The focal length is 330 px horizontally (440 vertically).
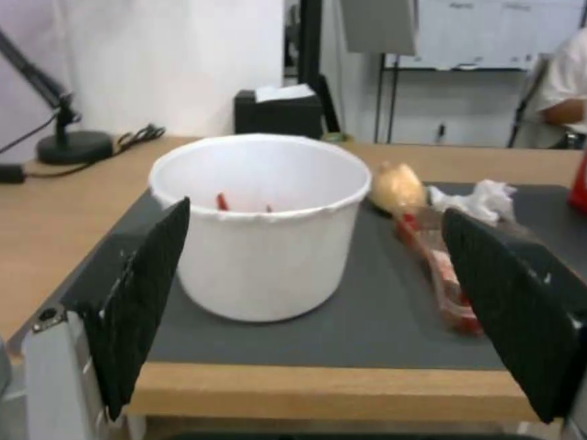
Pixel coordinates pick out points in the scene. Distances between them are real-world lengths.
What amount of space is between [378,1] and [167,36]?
1266 mm

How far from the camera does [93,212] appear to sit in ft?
1.606

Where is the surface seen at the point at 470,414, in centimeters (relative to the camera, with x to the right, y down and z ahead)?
(14.8, 12.2, 27.6)

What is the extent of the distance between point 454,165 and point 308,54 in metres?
0.463

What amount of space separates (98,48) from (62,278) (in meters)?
0.626

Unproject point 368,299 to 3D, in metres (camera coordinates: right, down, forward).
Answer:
(0.080, 0.064, 0.355)

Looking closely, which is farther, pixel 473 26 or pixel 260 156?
pixel 473 26

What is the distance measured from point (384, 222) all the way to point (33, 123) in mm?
879

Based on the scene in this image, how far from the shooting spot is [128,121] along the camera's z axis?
0.862 metres

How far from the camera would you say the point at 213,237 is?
28.0cm

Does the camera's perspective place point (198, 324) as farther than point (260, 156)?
No

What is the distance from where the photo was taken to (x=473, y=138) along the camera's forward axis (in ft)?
10.326

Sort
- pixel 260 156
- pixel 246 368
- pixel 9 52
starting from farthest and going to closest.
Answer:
pixel 9 52 → pixel 260 156 → pixel 246 368

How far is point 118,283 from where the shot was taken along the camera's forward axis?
0.083m

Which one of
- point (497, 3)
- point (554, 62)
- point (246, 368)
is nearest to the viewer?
point (246, 368)

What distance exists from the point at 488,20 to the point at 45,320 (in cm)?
341.8

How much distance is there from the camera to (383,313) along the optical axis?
33.8 centimetres

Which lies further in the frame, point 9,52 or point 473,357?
point 9,52

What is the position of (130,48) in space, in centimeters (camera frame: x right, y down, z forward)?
(-40.8, -32.2, 81.6)

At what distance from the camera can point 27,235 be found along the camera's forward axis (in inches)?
17.07

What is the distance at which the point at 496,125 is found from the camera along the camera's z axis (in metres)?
3.136

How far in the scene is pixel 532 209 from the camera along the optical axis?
0.540 m

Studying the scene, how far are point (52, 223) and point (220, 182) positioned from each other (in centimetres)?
24.8
